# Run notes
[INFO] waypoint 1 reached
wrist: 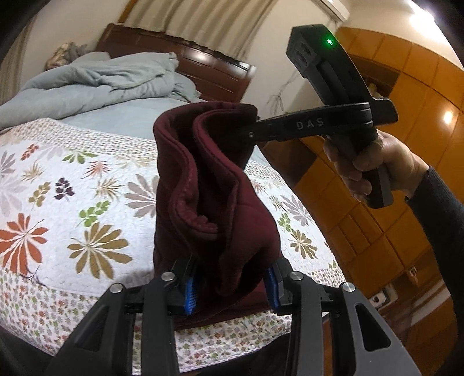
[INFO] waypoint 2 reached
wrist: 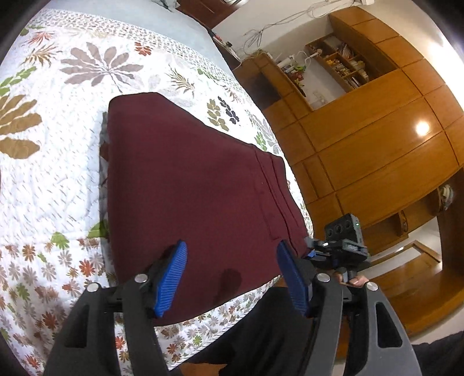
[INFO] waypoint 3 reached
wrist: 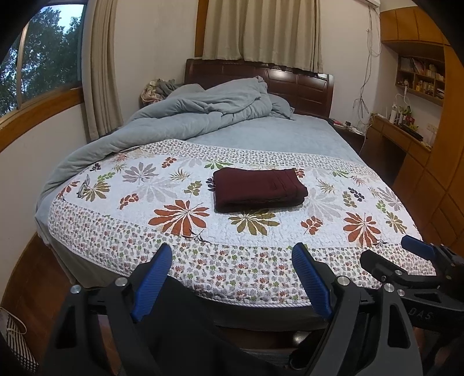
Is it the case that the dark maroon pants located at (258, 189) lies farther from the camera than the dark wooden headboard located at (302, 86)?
nope
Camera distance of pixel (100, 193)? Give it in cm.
about 52.5 centimeters
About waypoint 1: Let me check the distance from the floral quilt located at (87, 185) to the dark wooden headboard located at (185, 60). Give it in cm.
about 172.5 centimeters
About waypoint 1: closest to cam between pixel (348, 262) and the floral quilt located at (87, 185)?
the floral quilt located at (87, 185)
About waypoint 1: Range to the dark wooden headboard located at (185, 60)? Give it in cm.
about 139.9 centimeters
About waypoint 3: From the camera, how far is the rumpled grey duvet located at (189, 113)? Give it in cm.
about 117.4 centimeters
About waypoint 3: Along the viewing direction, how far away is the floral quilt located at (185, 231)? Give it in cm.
about 46.0 centimeters
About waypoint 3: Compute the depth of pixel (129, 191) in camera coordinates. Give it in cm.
about 56.0 centimeters
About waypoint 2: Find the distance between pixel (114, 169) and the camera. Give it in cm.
about 12.0 centimeters
